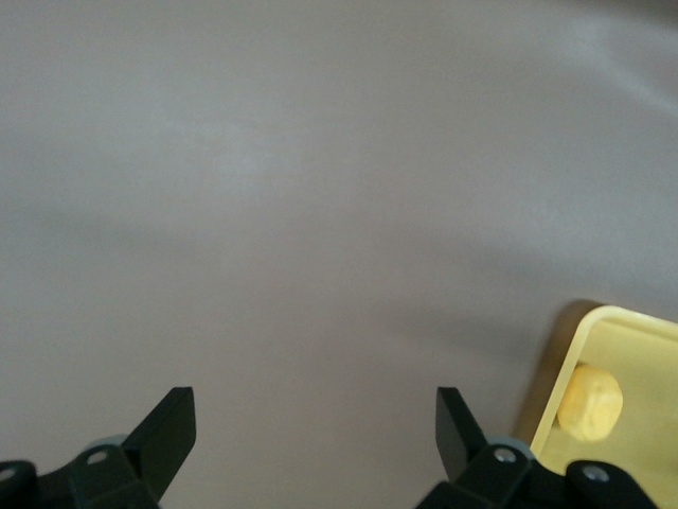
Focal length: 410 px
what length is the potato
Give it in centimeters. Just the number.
9.0
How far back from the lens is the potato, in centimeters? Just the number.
47.8
